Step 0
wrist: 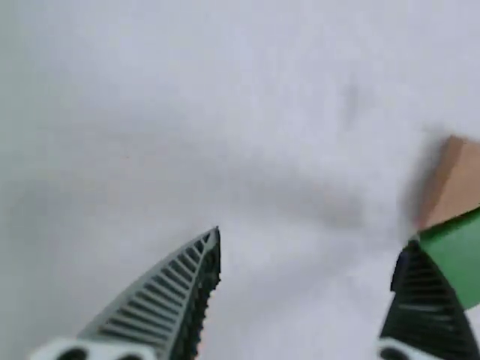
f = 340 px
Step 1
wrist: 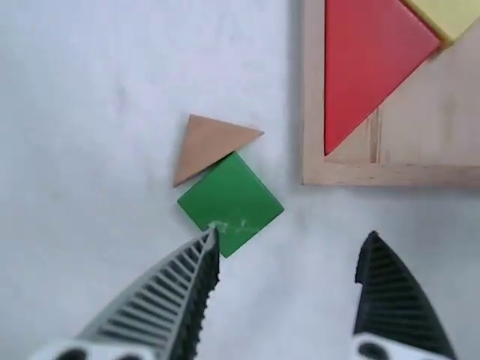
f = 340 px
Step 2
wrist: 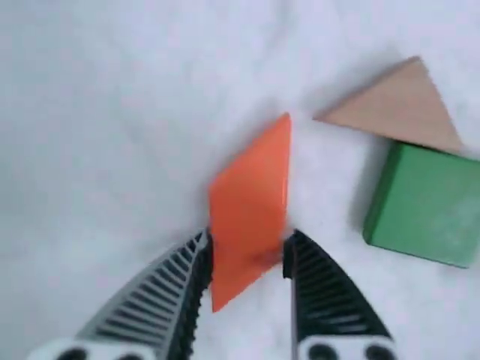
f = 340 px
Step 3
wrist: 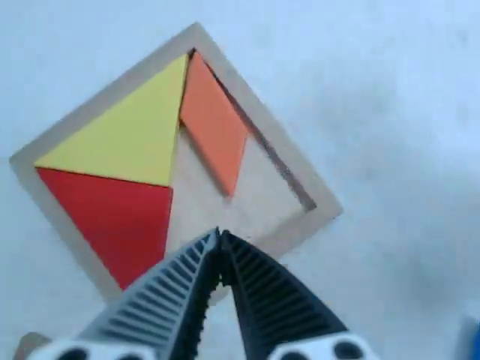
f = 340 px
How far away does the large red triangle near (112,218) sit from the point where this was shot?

~0.171 m.

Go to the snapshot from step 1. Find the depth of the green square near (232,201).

~0.149 m.

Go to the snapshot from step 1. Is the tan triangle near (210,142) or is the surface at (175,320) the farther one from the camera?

The tan triangle near (210,142).

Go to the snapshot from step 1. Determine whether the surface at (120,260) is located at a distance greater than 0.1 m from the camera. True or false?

True.

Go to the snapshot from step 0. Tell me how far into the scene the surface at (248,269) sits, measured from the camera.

~0.137 m.

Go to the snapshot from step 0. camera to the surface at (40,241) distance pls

~0.138 m.

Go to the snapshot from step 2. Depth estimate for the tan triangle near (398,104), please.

~0.097 m.

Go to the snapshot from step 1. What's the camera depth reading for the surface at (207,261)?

~0.110 m.

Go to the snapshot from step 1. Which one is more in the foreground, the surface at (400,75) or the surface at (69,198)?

The surface at (400,75).

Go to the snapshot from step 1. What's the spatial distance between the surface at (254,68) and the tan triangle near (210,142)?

~0.039 m.

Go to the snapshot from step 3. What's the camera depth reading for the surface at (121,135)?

~0.178 m.

